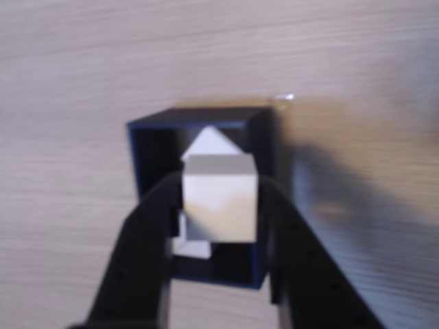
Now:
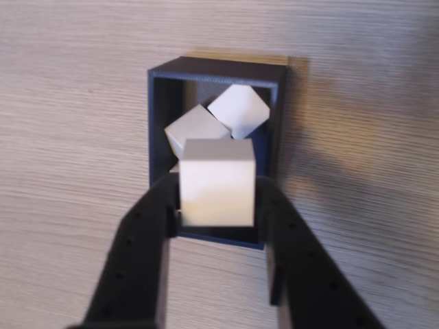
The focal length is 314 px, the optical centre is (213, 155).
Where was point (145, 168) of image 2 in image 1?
hidden
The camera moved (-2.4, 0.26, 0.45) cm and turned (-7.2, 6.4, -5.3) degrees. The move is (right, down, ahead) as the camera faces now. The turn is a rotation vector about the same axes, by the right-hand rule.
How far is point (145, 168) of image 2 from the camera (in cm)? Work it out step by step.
Match in image 1: hidden, so can't triangulate
Depth by eye ≈ 18.6 cm
